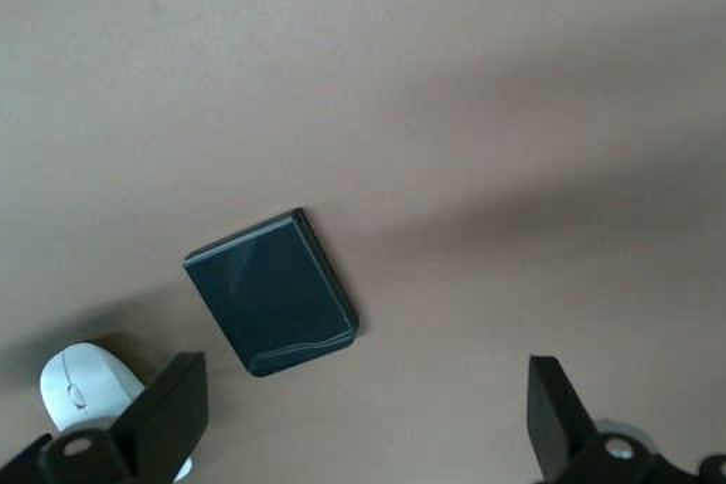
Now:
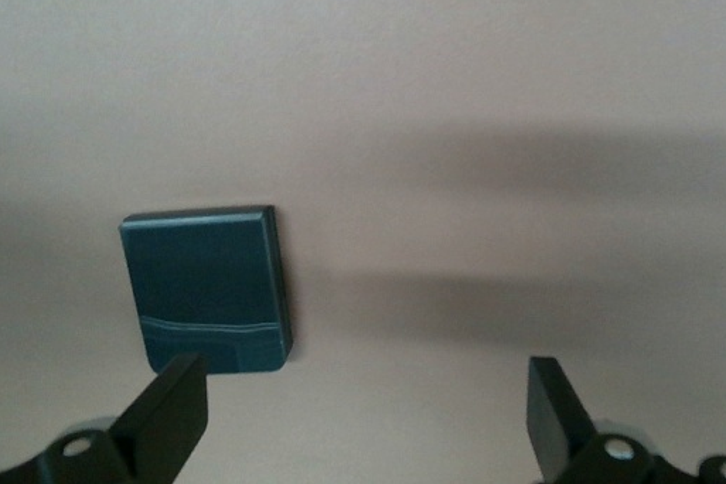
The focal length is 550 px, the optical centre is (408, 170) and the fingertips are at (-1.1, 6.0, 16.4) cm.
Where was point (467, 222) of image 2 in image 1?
[486, 156]
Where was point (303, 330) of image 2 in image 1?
[363, 302]
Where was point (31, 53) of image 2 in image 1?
[69, 147]
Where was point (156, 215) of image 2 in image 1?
[209, 246]
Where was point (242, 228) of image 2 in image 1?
[279, 235]
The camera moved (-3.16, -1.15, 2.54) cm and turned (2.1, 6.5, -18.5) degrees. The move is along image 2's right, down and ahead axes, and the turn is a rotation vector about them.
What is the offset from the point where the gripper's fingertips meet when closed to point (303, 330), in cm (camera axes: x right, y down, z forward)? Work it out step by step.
Match in image 1: (363, 302)
Lens distortion: small
Without the rotation = (363, 302) rotated by (-2.1, -6.5, 18.5) degrees = (255, 294)
Shift in x = 255 − 303 = -48 px
Pixels from centre = 255 − 408 = -153 px
Depth = (focal length × move right − pixels from centre × move ahead) ÷ shift = (550 × (-3.16) − (-153) × 2.54) ÷ (-48) = (-1738 − (-388.62)) ÷ (-48) = -1349.38 ÷ (-48) = 28.1 cm
Right of the camera = (x − centre x) × depth ÷ focal length = (303 − 408) × 28.1 ÷ 550 = -5.4 cm
Down from the camera = (y − centre y) × depth ÷ focal length = (330 − 170) × 28.1 ÷ 550 = 8.2 cm
From the fingertips = (right, down, depth) − fingertips = (-5.4, 8.2, 28.1) − (-1.1, 6.0, 16.4) = (-4.3, 2.2, 11.7) cm
Would the fingertips close on that exact spot? no
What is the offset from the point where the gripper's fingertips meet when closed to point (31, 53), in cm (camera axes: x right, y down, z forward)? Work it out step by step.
Match in image 1: (69, 147)
Lens distortion: small
Without the rotation = (69, 147) rotated by (-2.1, -6.5, 18.5) degrees = (3, 41)
Shift in x = 3 − 31 = -28 px
Pixels from centre = 3 − 408 = -405 px
Depth = (focal length × move right − pixels from centre × move ahead) ÷ shift = (550 × (-3.16) − (-405) × 2.54) ÷ (-28) = (-1738 − (-1028.7)) ÷ (-28) = -709.3 ÷ (-28) = 25.3 cm
Right of the camera ≈ -17.5 cm
Down from the camera ≈ -5.5 cm
From the fingertips = (right, down, depth) − fingertips = (-17.5, -5.5, 25.3) − (-1.1, 6.0, 16.4) = (-16.4, -11.5, 8.9) cm
Would the fingertips close on that exact spot? no
